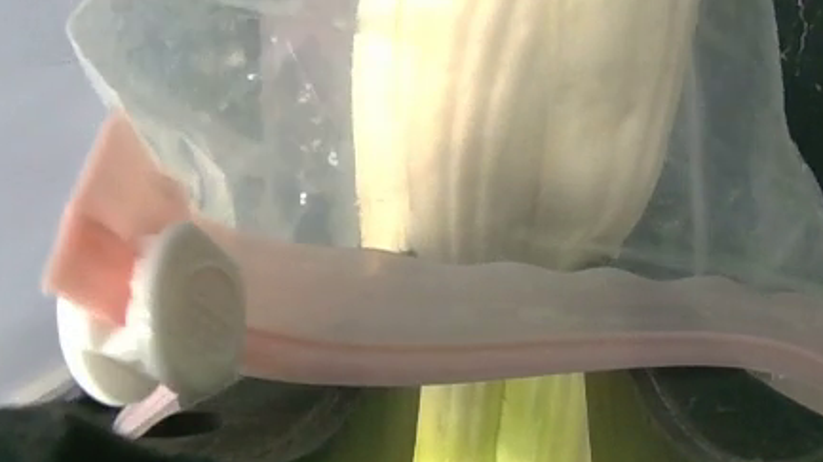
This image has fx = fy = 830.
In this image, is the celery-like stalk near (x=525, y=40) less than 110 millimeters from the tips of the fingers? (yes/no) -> Yes
